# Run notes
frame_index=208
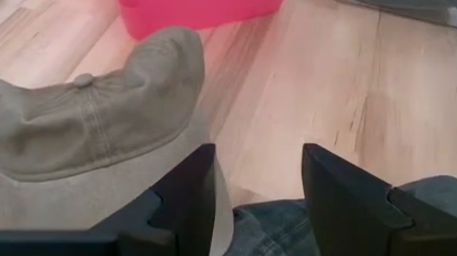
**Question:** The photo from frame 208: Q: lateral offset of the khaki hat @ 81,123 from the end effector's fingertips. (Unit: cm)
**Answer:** Left by 9.3 centimetres.

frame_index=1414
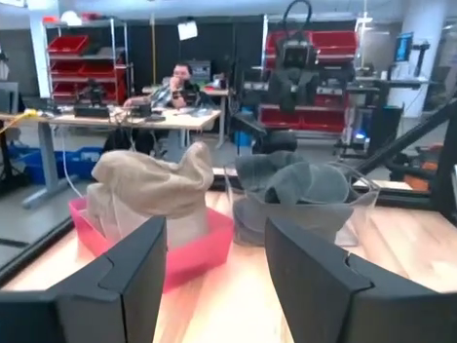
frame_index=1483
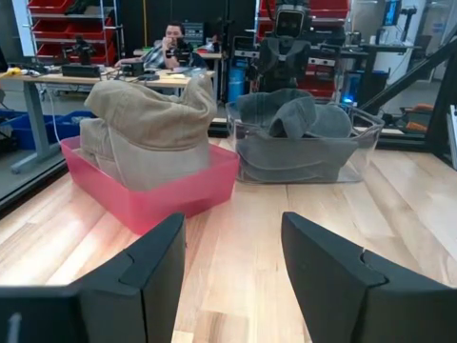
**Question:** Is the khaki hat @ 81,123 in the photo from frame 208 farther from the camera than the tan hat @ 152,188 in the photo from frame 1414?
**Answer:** No.

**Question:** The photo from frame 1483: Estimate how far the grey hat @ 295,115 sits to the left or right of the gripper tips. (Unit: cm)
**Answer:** Right by 12.5 centimetres.

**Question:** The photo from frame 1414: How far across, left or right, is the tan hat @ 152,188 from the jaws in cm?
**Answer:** Left by 6.4 centimetres.

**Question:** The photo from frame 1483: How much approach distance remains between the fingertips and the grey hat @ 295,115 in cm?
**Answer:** 38.3 centimetres.

